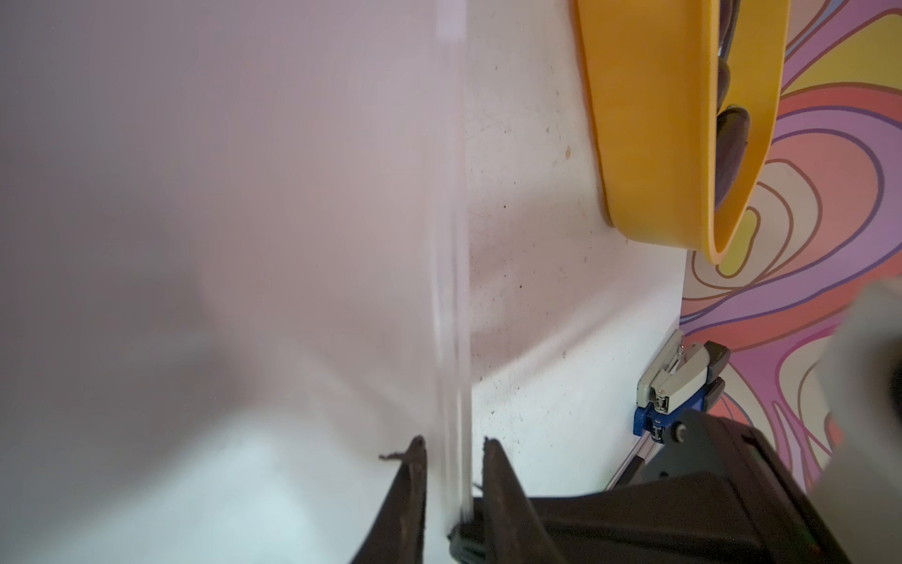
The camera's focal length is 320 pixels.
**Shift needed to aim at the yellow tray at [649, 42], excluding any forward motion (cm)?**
right 10.4; up 11.7

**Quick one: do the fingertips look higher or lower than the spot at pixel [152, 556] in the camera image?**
higher

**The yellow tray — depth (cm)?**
16.6

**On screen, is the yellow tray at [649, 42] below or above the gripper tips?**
above

